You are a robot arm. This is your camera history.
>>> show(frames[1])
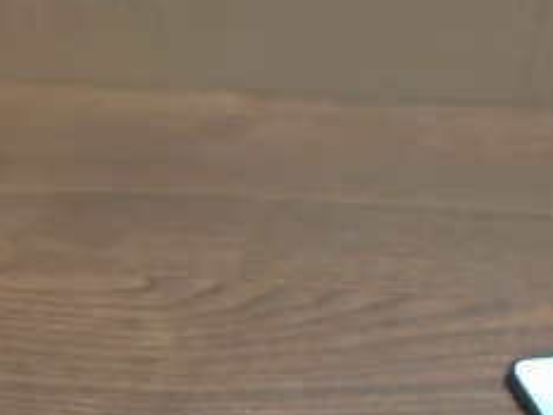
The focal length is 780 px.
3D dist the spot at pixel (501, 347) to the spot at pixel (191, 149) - 25.6cm
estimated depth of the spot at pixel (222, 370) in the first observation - 35.0cm
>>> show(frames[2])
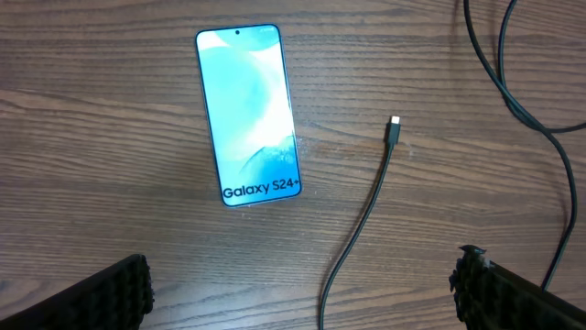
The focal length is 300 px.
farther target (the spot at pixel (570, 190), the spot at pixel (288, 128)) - The spot at pixel (570, 190)
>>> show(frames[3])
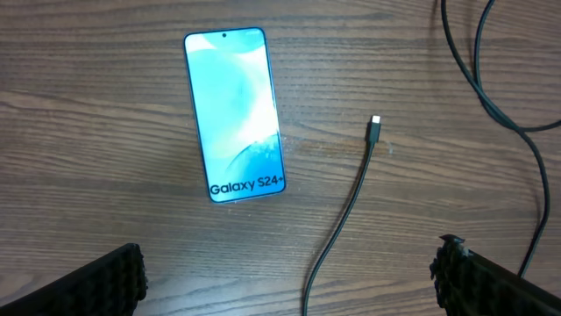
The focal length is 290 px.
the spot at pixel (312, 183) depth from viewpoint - 29.1cm
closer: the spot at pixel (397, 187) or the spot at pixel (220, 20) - The spot at pixel (220, 20)
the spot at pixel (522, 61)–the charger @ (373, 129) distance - 19.6cm
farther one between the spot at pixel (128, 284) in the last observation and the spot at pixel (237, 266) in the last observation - The spot at pixel (237, 266) in the last observation
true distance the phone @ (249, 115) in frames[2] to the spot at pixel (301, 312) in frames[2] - 20.2cm
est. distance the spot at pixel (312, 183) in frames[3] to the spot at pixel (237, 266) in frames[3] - 11.3cm
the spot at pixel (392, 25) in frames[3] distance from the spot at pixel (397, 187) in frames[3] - 16.8cm
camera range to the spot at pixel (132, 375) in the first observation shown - 34.4cm
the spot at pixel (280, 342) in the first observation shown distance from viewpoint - 36.7cm
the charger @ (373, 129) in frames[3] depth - 29.0cm
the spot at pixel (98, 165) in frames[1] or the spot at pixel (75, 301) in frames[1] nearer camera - The spot at pixel (75, 301) in frames[1]
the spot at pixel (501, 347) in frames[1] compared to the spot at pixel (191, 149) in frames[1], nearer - The spot at pixel (501, 347) in frames[1]
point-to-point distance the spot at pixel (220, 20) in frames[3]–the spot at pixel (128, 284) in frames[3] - 24.4cm
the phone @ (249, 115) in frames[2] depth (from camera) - 26.7cm
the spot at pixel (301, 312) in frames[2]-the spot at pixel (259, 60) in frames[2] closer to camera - The spot at pixel (259, 60) in frames[2]
